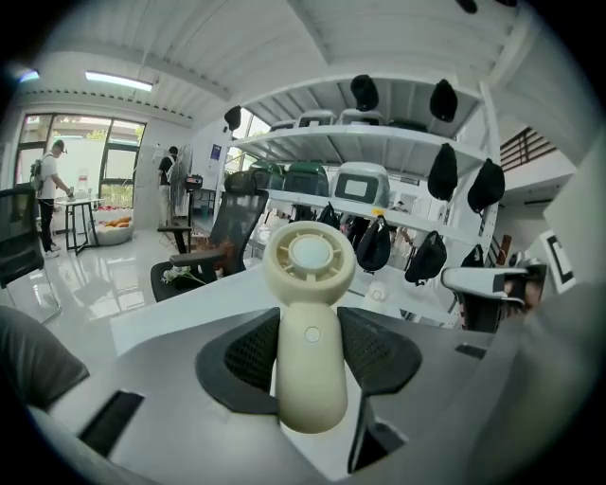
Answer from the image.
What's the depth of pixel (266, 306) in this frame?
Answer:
42 centimeters
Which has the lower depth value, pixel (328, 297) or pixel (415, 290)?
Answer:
pixel (328, 297)
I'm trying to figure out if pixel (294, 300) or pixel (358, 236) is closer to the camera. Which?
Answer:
pixel (294, 300)
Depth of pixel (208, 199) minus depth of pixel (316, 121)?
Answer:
368 centimeters
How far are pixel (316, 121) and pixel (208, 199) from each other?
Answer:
521 centimeters
